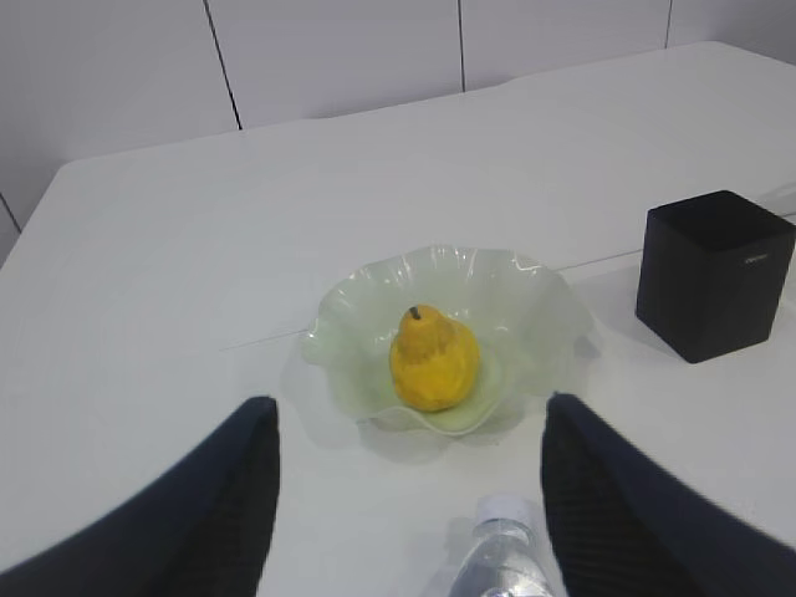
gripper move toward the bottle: right by 4.8 cm; down by 17.9 cm; forward by 13.9 cm
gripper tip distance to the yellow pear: 31.4 cm
